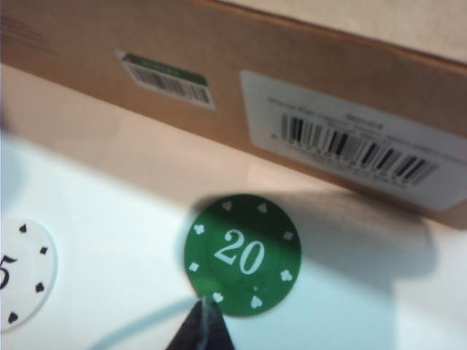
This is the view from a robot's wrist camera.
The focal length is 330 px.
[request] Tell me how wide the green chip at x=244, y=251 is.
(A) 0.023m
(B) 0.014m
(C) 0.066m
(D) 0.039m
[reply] (D) 0.039m
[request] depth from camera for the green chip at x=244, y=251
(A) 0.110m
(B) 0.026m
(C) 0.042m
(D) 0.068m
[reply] (A) 0.110m
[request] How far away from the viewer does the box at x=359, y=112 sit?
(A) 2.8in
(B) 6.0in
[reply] (A) 2.8in
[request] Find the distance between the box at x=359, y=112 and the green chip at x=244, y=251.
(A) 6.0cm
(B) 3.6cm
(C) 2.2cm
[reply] (A) 6.0cm
